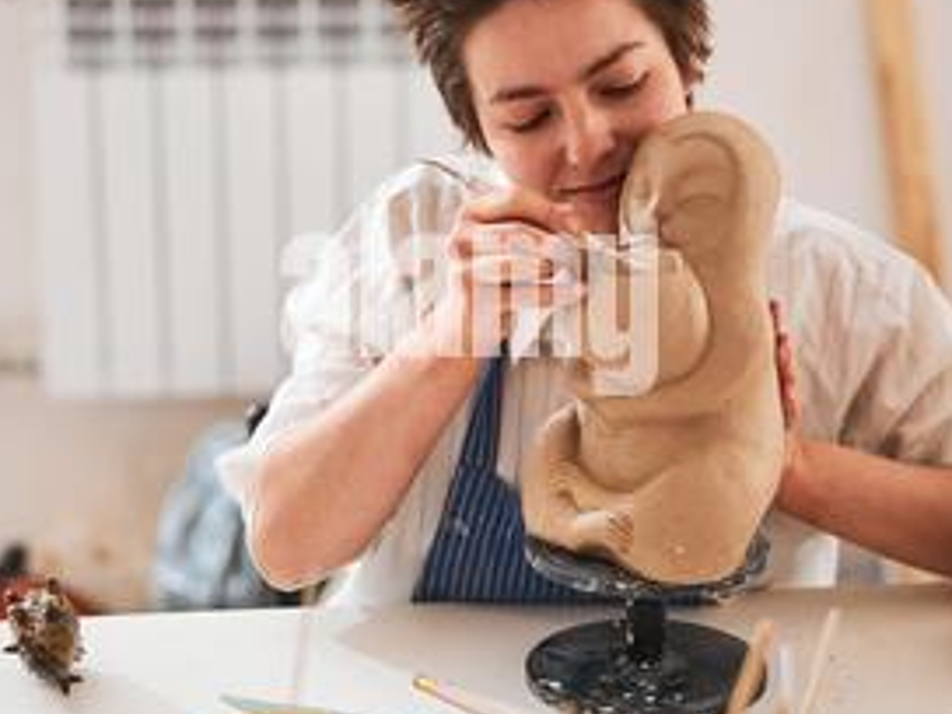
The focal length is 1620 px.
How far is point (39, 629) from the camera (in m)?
1.012
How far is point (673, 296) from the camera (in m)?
0.938
